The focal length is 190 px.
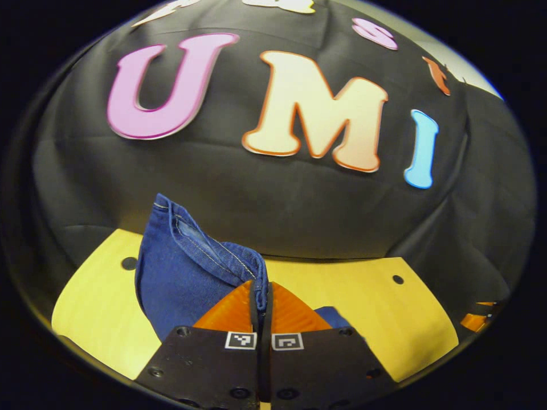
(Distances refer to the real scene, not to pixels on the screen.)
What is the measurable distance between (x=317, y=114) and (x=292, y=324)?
0.386m

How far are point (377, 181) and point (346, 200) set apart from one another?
0.349ft

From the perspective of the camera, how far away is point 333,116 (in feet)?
1.082

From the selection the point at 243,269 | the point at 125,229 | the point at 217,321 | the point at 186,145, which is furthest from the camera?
the point at 125,229

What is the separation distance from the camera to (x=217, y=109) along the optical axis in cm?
30.0

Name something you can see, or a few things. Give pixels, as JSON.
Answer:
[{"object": "jeans", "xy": [186, 267]}]

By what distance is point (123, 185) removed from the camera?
13.81 inches

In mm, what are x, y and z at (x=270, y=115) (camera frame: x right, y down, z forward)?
(-3, -200, 319)

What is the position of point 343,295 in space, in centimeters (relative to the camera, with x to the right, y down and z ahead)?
(19.0, 27.2, 40.2)

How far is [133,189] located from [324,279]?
0.580m

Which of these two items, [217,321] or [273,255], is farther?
[273,255]

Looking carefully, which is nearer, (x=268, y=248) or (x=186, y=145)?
(x=186, y=145)

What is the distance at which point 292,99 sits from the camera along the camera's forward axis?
1.007ft

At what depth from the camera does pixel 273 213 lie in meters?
0.427

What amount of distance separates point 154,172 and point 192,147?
0.388 feet

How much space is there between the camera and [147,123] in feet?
0.931

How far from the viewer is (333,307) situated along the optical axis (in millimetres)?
361

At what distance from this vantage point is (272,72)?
0.273 meters
